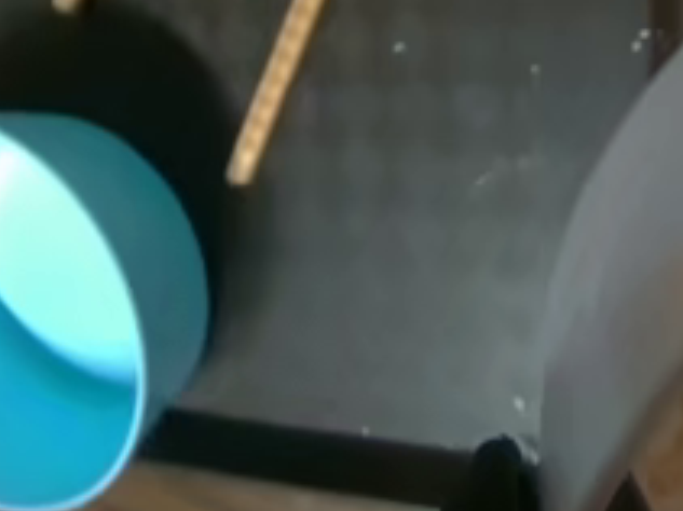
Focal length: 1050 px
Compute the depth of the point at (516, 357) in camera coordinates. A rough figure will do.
Approximately 29 cm.
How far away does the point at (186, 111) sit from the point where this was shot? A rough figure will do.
It's about 31 cm away.
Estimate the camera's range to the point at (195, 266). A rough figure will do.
About 32 cm.
